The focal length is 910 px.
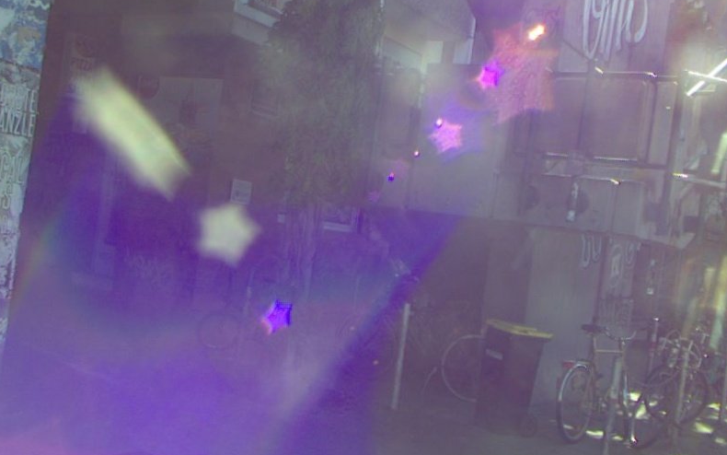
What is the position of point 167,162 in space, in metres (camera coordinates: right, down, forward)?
(-2.64, -0.84, 12.18)

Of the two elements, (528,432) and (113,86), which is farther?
(113,86)

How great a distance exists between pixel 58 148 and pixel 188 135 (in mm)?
2953

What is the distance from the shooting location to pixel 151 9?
38.9ft

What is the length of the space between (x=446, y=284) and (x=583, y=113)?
162 inches

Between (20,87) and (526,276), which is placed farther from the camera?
(526,276)

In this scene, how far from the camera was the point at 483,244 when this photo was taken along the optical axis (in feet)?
32.1

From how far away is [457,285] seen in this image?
11044mm

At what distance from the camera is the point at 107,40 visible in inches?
513

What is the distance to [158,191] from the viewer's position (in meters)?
12.3

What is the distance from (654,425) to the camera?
889 cm

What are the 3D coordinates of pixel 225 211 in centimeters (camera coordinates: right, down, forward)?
(-186, -20, 1208)

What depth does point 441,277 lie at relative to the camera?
1104 cm

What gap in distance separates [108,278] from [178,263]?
1677mm

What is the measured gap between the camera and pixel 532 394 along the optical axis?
316 inches

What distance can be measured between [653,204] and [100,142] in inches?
335

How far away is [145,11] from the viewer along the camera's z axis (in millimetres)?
11961

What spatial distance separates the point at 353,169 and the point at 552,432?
9.55ft

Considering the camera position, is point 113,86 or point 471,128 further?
point 113,86

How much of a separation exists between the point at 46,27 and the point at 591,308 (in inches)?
288

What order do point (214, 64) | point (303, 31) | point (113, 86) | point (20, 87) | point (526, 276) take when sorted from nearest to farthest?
point (20, 87)
point (303, 31)
point (526, 276)
point (214, 64)
point (113, 86)

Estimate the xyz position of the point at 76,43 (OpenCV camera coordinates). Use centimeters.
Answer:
(-409, -252, 1283)

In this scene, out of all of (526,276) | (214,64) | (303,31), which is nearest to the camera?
(303,31)
